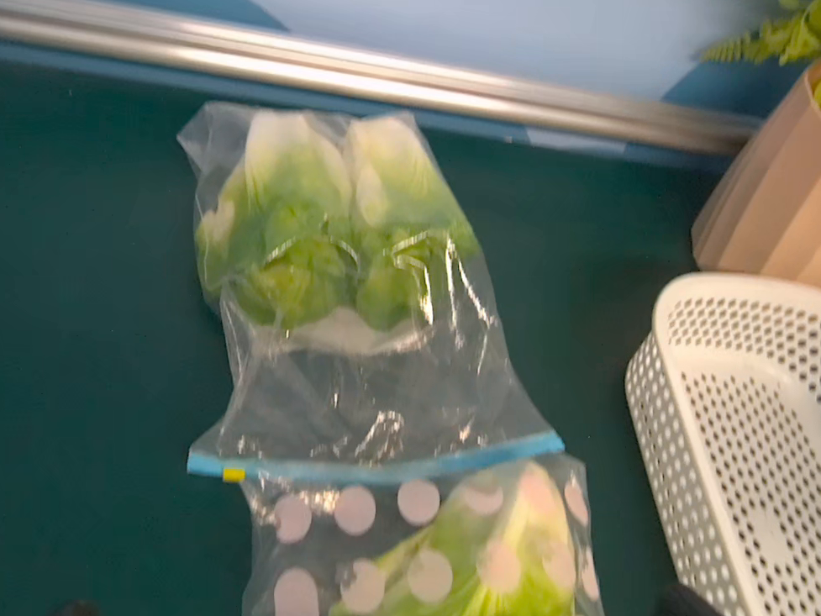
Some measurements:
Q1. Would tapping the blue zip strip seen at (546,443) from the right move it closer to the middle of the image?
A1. yes

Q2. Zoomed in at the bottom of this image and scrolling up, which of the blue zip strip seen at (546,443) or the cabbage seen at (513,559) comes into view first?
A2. the cabbage

